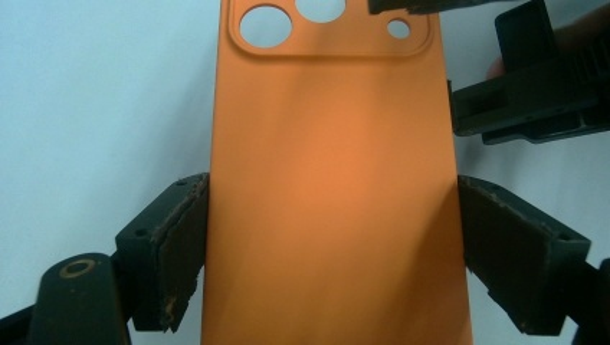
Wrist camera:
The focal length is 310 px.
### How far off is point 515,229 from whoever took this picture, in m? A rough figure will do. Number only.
0.07

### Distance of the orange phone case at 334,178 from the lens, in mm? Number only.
89

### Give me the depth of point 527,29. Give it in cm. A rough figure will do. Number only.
14

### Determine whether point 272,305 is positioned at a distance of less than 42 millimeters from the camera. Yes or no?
no

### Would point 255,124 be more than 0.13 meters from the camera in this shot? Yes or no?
no

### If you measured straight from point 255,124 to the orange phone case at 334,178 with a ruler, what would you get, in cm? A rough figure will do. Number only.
3

